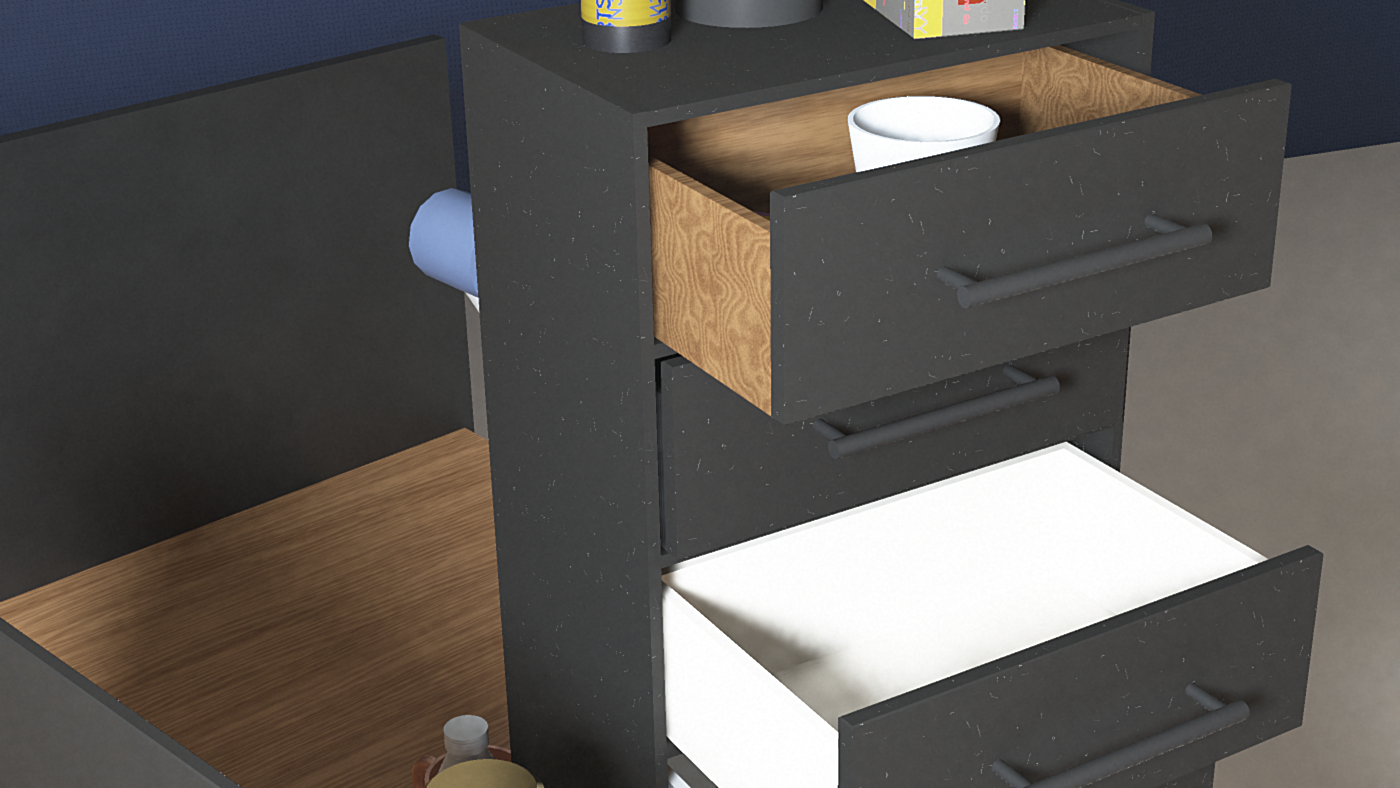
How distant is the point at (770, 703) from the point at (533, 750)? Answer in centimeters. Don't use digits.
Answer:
thirty-three centimetres
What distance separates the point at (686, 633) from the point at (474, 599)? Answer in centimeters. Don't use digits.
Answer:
seventy-five centimetres
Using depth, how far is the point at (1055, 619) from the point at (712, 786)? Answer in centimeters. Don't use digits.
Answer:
twenty-five centimetres
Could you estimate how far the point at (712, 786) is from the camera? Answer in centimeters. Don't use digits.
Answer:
one hundred thirty-seven centimetres
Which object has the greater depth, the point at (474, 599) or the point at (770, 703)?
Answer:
the point at (474, 599)
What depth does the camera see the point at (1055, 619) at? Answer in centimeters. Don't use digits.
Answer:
one hundred thirty-two centimetres
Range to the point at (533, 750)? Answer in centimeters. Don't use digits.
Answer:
one hundred thirty-eight centimetres
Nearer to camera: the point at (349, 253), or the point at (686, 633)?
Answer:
the point at (686, 633)
